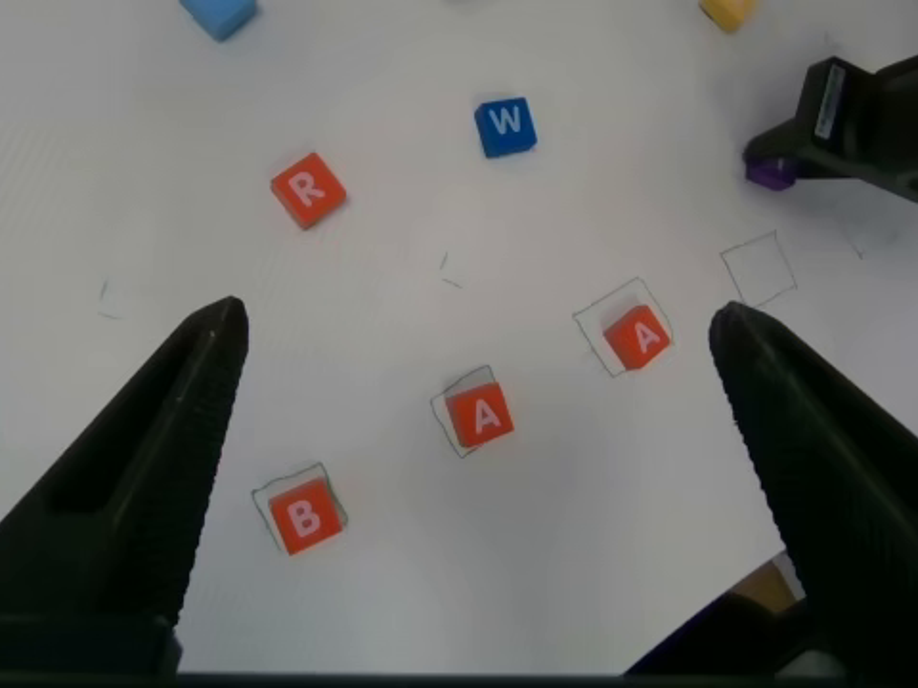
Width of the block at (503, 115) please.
32 mm
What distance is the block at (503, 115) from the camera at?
369 mm
